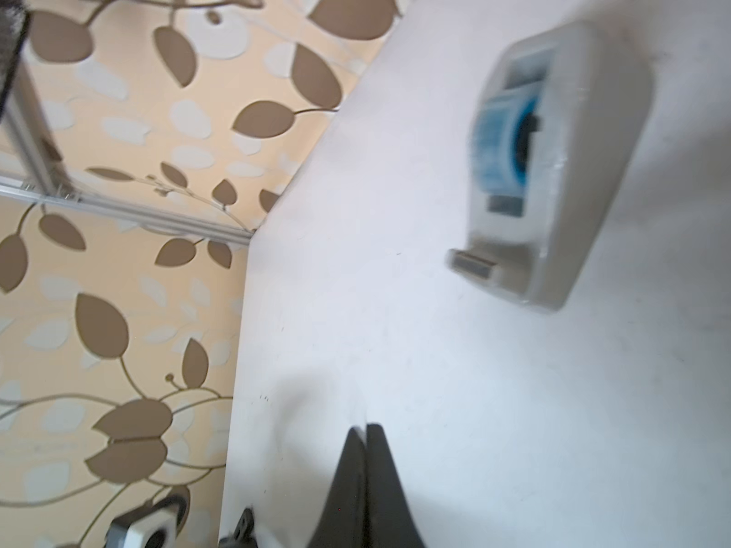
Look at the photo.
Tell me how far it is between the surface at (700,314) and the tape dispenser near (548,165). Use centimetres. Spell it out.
seven centimetres
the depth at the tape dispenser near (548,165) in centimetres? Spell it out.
thirteen centimetres
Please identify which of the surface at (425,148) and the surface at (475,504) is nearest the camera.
the surface at (475,504)
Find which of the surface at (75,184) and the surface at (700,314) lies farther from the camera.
the surface at (75,184)
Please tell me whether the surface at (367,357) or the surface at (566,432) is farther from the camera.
the surface at (367,357)
